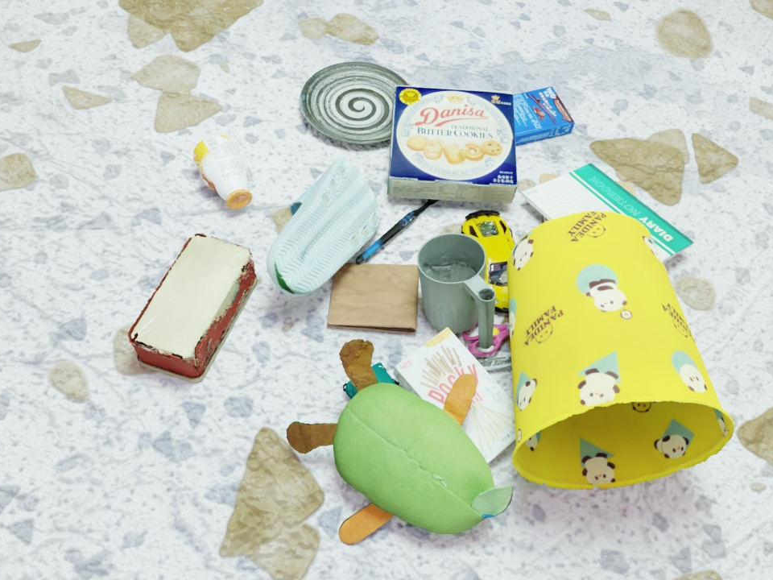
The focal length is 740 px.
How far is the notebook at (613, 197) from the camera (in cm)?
105.7
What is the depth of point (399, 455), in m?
0.765
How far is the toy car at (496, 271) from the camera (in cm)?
100.2
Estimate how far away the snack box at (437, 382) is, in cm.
87.9
